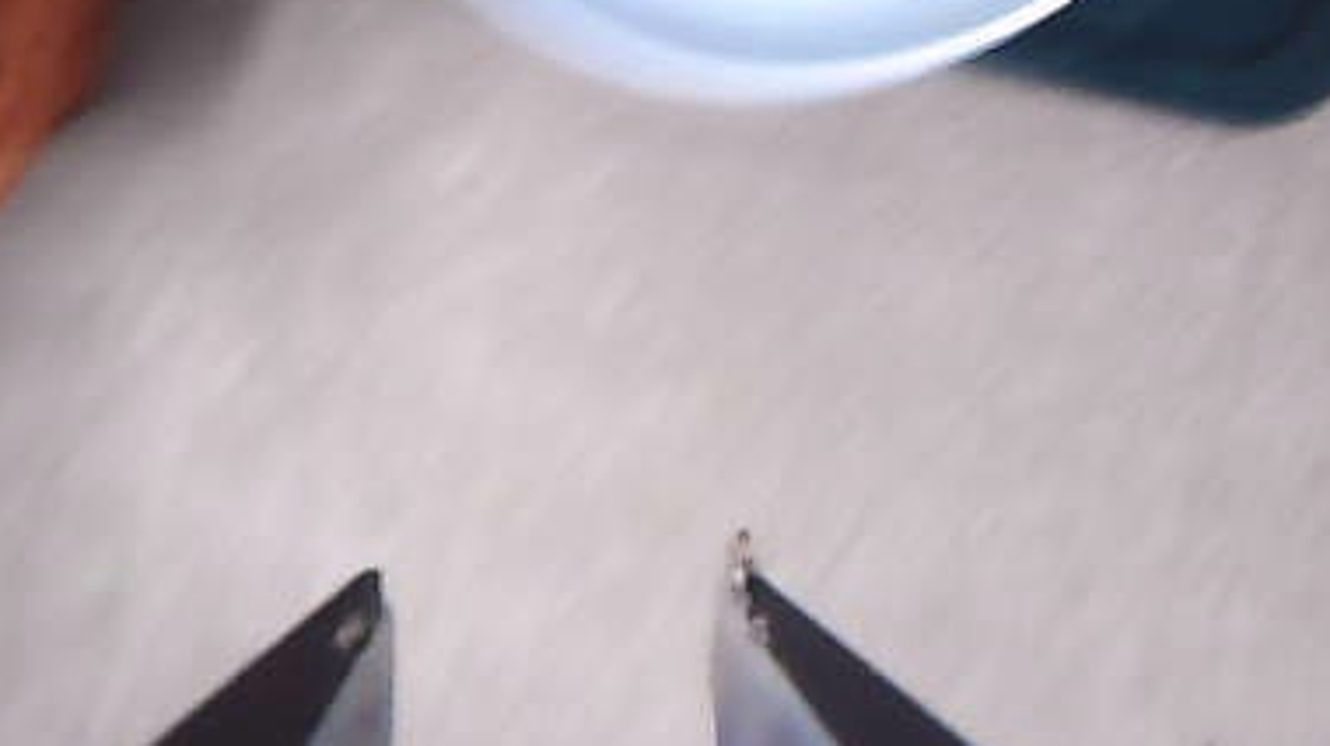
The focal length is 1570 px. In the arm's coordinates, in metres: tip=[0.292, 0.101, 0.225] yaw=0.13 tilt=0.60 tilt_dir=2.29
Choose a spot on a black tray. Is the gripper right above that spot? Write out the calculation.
Black tray: pixel (1247, 15)
Spot straight below the gripper: (905, 545)
Gap right in the image ≈ 0.068 m
Gap up in the image ≈ 0.105 m
Image right, in the arm's axes = (cos(yaw), sin(yaw)) = (cos(0.13), sin(0.13)) = (0.992, 0.130)
Image up, in the arm's axes = (-sin(yaw), cos(yaw)) = (-0.130, 0.992)
Move = gap right * image right + gap up * image up = 0.068 * (0.992, 0.130) + 0.105 * (-0.130, 0.992) = (0.054, 0.113) m
Goal = tip + move = (0.292, 0.101) + (0.054, 0.113) = (0.346, 0.214) m
Distance to move = sqrt(0.054^2 + 0.113^2) = 0.125 m
Lined up (within 0.02 m)? 0.125 >= 0.02, so no
